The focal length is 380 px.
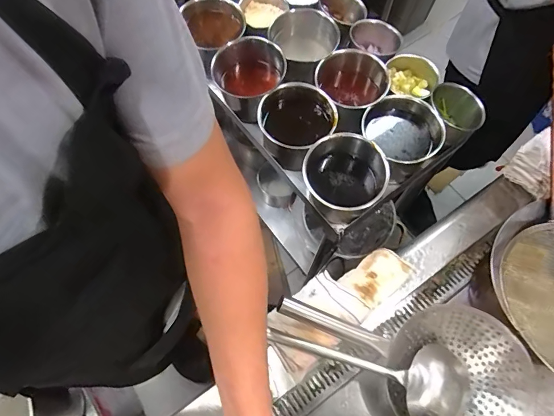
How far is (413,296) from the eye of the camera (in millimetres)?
775

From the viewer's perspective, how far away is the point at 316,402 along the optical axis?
69.3cm

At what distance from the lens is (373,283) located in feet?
2.35

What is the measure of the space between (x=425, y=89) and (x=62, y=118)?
811mm

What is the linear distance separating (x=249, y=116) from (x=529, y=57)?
2.029ft

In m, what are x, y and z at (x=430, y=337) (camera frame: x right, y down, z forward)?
(0.280, 0.235, 0.699)

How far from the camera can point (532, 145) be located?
758mm

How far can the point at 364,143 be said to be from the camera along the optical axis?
2.451 ft

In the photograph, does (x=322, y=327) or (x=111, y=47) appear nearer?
(x=111, y=47)

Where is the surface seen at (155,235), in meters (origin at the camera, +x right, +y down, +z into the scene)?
(-0.132, 0.030, 0.414)

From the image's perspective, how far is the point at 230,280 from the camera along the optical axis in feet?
1.22

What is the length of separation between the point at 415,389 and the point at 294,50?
83.0cm

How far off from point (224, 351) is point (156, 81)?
0.26 m

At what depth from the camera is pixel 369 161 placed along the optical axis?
2.538 feet

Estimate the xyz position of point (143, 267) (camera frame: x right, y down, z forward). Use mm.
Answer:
(-144, 64, 413)

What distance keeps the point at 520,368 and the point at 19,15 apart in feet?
2.57

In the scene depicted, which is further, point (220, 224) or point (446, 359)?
point (446, 359)

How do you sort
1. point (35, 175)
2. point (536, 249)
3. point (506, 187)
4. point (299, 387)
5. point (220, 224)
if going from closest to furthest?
point (35, 175) < point (220, 224) < point (536, 249) < point (299, 387) < point (506, 187)

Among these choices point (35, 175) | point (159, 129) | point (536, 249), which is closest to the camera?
point (35, 175)

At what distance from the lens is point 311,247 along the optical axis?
1099 millimetres

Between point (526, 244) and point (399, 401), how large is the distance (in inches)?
12.83

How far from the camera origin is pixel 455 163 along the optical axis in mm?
1203

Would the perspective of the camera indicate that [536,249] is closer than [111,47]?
No
